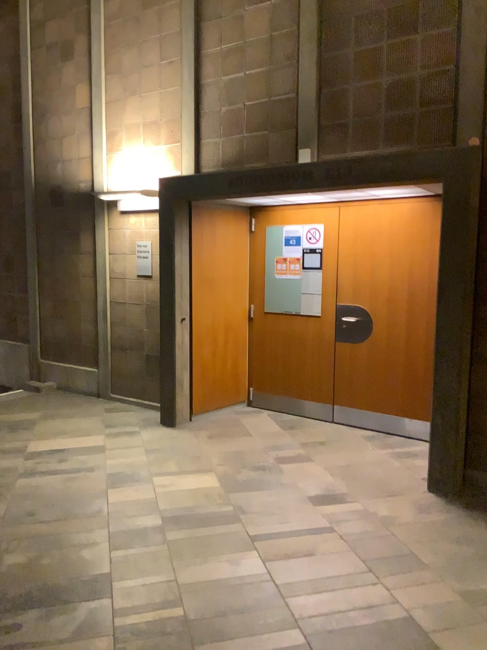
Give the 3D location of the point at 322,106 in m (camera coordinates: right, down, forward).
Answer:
(0.62, -1.64, 4.20)

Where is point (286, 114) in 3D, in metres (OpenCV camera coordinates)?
(0.36, -1.65, 4.37)

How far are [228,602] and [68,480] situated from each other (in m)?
1.68

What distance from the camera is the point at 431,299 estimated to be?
4.49 m

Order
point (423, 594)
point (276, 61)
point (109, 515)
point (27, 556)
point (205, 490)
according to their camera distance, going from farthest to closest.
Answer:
point (276, 61), point (205, 490), point (109, 515), point (27, 556), point (423, 594)

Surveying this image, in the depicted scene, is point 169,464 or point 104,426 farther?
point 104,426

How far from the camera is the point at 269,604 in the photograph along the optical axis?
94.0 inches

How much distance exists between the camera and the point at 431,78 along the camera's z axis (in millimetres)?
3717

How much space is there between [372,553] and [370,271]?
262cm

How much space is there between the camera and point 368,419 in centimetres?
491

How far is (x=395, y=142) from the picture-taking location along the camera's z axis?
3895mm

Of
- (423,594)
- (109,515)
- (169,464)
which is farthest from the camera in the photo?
(169,464)

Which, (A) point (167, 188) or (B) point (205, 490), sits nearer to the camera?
(B) point (205, 490)

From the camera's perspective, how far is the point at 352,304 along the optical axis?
4.93 m

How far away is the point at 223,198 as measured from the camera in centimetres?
447

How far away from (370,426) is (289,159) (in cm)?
244

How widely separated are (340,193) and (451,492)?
219cm

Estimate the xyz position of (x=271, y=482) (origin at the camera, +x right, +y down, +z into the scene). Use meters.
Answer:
(0.20, 1.13, 3.69)

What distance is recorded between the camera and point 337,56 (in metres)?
4.10

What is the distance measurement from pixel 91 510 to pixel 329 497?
1.49m

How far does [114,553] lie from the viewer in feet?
9.05

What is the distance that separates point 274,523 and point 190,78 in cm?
386

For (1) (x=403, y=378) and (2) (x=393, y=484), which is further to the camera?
(1) (x=403, y=378)
